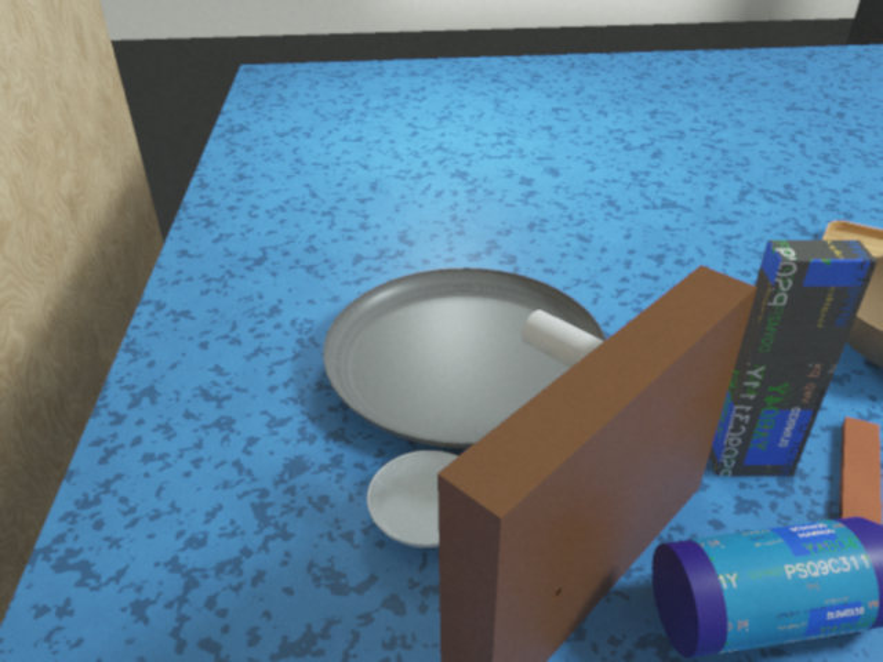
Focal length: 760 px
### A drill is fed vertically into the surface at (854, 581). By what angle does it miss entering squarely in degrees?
39

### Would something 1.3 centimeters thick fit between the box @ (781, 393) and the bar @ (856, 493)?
Yes

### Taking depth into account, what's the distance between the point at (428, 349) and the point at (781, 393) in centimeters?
26.6

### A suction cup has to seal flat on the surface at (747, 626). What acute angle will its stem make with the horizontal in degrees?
21

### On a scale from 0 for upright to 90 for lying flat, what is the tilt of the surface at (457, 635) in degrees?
0

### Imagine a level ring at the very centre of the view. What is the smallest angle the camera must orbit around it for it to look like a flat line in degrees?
37

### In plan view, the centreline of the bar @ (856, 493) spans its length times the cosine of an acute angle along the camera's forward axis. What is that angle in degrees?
24

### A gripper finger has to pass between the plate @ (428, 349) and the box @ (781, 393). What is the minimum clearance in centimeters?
8.2

